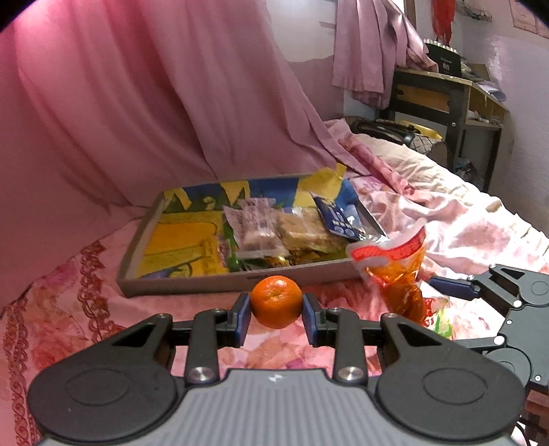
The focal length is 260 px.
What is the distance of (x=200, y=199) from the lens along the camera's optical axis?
47.7 centimetres

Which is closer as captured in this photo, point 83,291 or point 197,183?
point 83,291

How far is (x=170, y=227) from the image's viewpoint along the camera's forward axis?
0.422m

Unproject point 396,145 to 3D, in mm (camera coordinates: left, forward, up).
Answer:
(-290, 541, 222)

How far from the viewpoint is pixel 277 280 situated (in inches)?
5.90

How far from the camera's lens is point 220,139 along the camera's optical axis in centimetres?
56.4

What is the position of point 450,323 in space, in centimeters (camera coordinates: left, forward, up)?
(-16.3, 18.9, -8.1)

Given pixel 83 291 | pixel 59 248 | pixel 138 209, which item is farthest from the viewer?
pixel 138 209

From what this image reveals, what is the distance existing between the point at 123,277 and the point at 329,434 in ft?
1.097

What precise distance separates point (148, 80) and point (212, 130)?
196 millimetres

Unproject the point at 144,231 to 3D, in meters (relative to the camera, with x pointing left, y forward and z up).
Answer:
(0.221, 0.385, 0.010)

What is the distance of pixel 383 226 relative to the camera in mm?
411

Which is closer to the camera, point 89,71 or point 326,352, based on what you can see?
point 326,352

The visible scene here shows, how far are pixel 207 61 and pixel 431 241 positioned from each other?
0.583 m

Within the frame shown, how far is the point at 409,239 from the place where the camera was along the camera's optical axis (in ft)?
0.588

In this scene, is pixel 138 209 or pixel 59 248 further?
pixel 138 209

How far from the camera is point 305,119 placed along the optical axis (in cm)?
57.6

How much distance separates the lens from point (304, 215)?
0.365m

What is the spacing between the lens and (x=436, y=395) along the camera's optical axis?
44 mm

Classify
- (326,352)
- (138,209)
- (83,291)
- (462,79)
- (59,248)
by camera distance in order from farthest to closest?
(462,79) → (138,209) → (59,248) → (83,291) → (326,352)

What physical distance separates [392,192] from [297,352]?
344mm

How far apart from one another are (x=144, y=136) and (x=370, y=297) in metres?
0.515

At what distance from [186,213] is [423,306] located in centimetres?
41.2
